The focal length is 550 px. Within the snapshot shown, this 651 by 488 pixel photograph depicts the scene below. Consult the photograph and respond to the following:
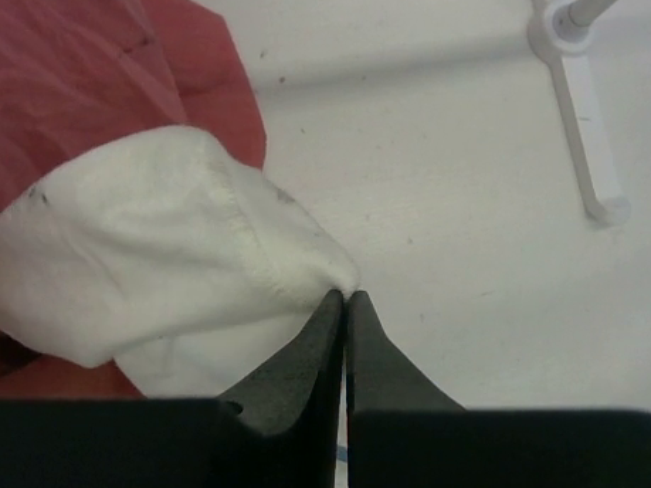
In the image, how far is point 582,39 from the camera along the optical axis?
489 millimetres

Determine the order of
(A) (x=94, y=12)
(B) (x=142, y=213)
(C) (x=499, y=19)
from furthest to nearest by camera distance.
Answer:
(C) (x=499, y=19) > (A) (x=94, y=12) > (B) (x=142, y=213)

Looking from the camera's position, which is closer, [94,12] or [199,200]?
[199,200]

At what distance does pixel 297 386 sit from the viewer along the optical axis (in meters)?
0.086

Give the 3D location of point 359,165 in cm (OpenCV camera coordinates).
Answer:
(3.0, -6.7, 47.4)

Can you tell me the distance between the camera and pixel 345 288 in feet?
0.528

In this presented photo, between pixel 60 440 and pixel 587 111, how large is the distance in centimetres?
54.2

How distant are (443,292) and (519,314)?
7.4 centimetres

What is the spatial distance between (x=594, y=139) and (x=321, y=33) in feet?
0.875

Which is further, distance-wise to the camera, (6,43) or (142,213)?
(6,43)

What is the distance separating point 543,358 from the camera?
18.77 inches

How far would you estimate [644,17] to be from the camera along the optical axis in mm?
534

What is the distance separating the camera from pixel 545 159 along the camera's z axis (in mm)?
499

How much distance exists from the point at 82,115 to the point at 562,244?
401 millimetres

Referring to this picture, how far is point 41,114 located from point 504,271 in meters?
0.372

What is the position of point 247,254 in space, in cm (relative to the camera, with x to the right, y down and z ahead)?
(-2.2, 0.3, 16.0)

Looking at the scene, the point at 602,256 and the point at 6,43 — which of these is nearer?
the point at 6,43

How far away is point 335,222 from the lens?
1.528ft

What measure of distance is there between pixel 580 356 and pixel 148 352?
427mm

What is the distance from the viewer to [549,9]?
0.490 metres

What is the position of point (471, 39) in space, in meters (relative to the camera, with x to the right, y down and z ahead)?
(0.136, -0.191, 0.503)

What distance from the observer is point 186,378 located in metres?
0.172

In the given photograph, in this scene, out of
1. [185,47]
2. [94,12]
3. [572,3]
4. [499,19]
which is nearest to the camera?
[94,12]
